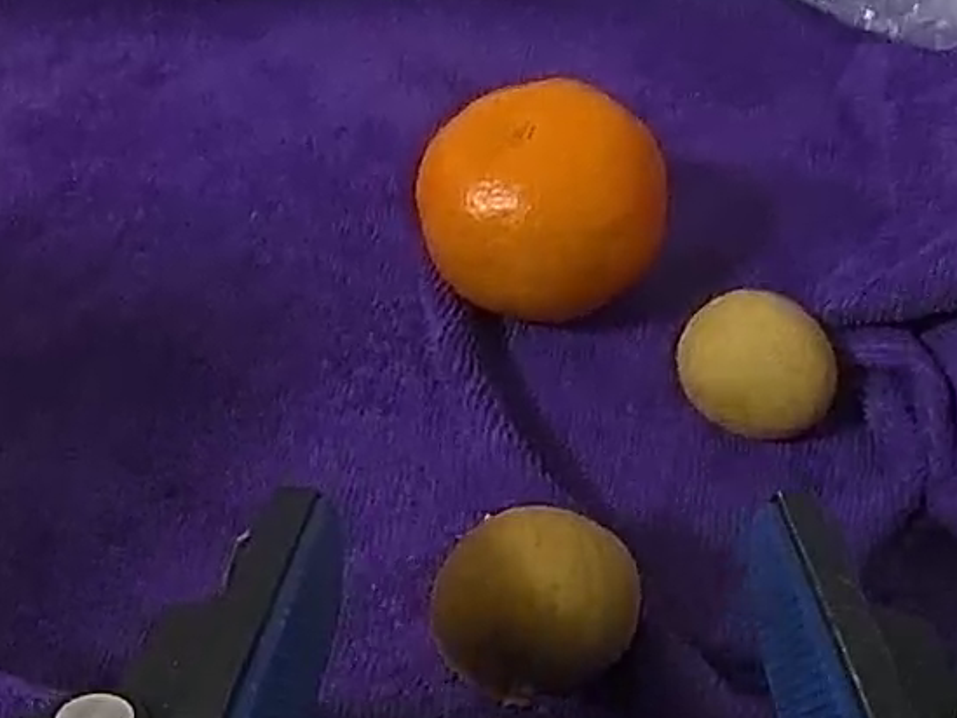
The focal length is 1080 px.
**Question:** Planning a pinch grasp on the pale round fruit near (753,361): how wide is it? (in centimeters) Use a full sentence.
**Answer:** The width of the pale round fruit near (753,361) is 2.6 centimeters.

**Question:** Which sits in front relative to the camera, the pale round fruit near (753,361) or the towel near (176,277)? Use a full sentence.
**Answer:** Of the pale round fruit near (753,361) and the towel near (176,277), the camera is closer to the pale round fruit.

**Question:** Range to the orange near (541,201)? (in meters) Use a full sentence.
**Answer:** The camera is separated from the orange near (541,201) by 0.171 meters.

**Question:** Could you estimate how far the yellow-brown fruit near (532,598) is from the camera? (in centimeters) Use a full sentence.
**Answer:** Measured from the camera, the yellow-brown fruit near (532,598) is 13.0 centimeters away.

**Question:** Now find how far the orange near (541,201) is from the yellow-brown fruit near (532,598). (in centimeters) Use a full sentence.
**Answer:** A string stretched from the yellow-brown fruit near (532,598) to the orange near (541,201) would measure 6.6 centimeters.

